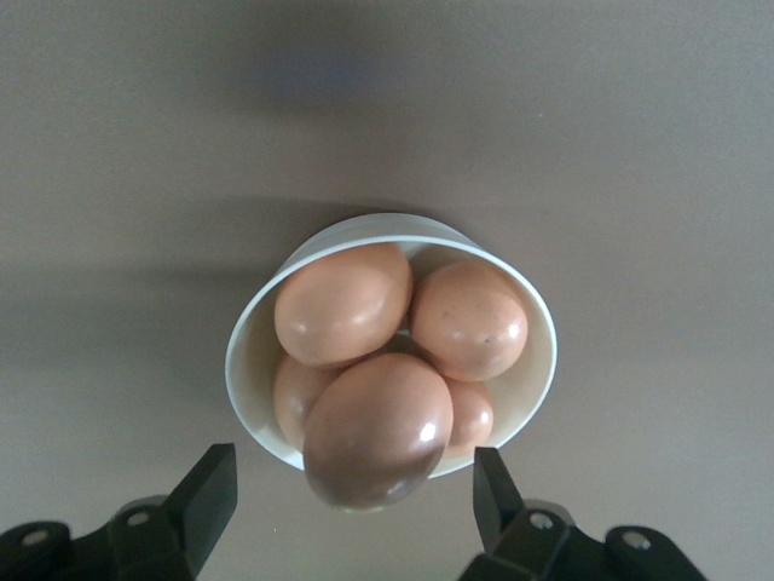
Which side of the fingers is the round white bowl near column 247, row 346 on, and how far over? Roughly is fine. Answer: Left 4 cm
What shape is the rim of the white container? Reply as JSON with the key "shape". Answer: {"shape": "round"}
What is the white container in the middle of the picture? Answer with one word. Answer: Bowl
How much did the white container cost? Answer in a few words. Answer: Can't tell from the photo.
